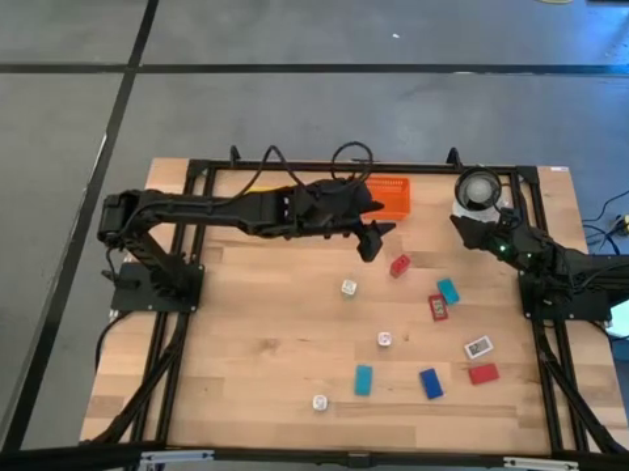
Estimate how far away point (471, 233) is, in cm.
88.1
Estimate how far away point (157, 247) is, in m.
0.831
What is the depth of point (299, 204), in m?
0.672
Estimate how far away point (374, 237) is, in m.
0.731
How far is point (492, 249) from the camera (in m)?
0.925
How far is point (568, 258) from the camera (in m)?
0.857
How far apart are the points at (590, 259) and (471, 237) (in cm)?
23.6
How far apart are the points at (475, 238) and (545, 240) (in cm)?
13.5
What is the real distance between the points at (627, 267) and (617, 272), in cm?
1.8
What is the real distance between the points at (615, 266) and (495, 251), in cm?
22.5
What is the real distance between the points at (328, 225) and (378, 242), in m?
0.093
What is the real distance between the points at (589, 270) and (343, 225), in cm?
49.8
